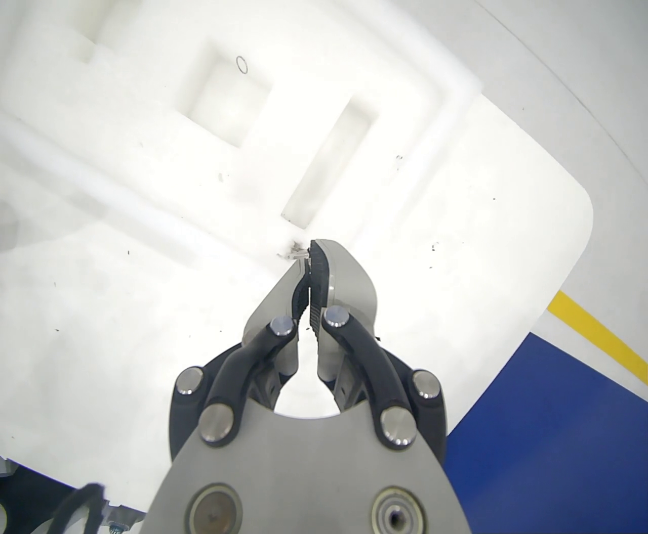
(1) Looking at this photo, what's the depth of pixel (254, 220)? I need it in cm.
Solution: 17.6 centimetres
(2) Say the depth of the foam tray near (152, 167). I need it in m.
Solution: 0.159 metres
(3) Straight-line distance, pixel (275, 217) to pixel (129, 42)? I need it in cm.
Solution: 14.6 centimetres
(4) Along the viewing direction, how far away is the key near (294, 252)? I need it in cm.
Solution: 18.4 centimetres
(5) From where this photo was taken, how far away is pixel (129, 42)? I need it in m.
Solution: 0.142 metres
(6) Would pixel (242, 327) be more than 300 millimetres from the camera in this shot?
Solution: No
